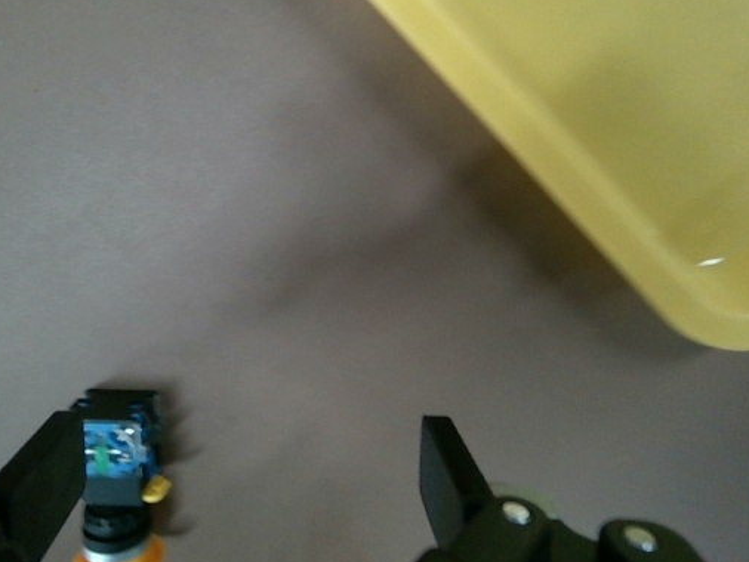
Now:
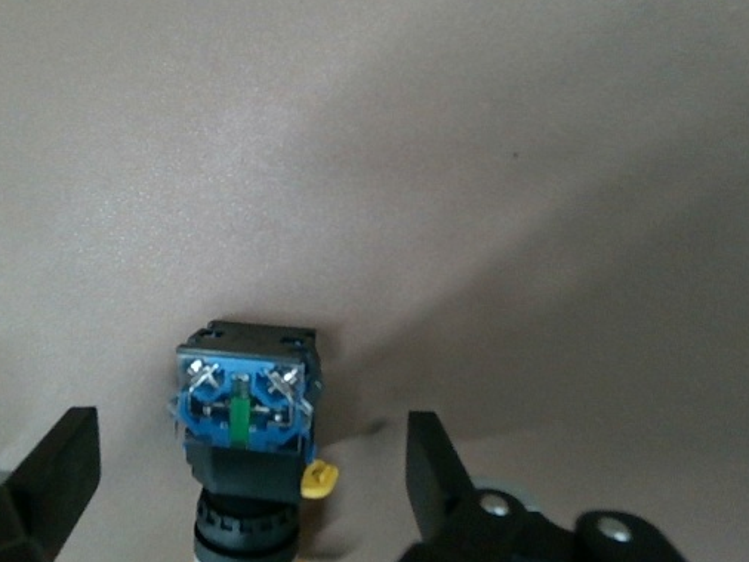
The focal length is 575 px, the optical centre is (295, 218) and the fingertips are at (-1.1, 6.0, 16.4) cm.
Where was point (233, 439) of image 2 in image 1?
[98, 472]
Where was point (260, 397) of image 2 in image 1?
[113, 444]
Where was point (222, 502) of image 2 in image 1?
[97, 509]
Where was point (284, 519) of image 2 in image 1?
[137, 516]
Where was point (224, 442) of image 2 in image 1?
[93, 474]
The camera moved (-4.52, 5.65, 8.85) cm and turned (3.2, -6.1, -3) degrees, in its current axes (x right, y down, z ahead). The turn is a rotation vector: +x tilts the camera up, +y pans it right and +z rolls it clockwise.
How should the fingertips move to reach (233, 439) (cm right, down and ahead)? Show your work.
Same point in image 1: (98, 472)
Lens distortion: small
With the camera's turn undone = (98, 472) rotated by (-3.2, 6.1, 3) degrees = (147, 493)
Parallax in x = 147 − 233 = -86 px
Pixels from centre = 147 − 295 = -148 px
Depth = (focal length × move right − pixels from centre × move ahead) ÷ parallax = (575 × (-4.52) − (-148) × 8.85) ÷ (-86) = (-2599 − (-1309.8)) ÷ (-86) = -1289.2 ÷ (-86) = 15.0 cm
Right of the camera = (x − centre x) × depth ÷ focal length = (233 − 295) × 15.0 ÷ 575 = -1.6 cm
Down from the camera = (y − centre y) × depth ÷ focal length = (439 − 218) × 15.0 ÷ 575 = 5.8 cm
From the fingertips = (right, down, depth) − fingertips = (-1.6, 5.8, 15.0) − (-1.1, 6.0, 16.4) = (-0.5, -0.2, -1.4) cm
Between the fingers? yes
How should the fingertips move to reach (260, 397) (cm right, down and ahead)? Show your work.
Same point in image 1: (113, 444)
Lens distortion: small
With the camera's turn undone = (113, 444) rotated by (-3.2, 6.1, 3) degrees = (163, 466)
Parallax in x = 163 − 260 = -97 px
Pixels from centre = 163 − 295 = -132 px
Depth = (focal length × move right − pixels from centre × move ahead) ÷ parallax = (575 × (-4.52) − (-132) × 8.85) ÷ (-97) = (-2599 − (-1168.2)) ÷ (-97) = -1430.8 ÷ (-97) = 14.8 cm
Right of the camera = (x − centre x) × depth ÷ focal length = (260 − 295) × 14.8 ÷ 575 = -0.9 cm
Down from the camera = (y − centre y) × depth ÷ focal length = (397 − 218) × 14.8 ÷ 575 = 4.6 cm
From the fingertips = (right, down, depth) − fingertips = (-0.9, 4.6, 14.8) − (-1.1, 6.0, 16.4) = (0.2, -1.4, -1.6) cm
Between the fingers? maybe
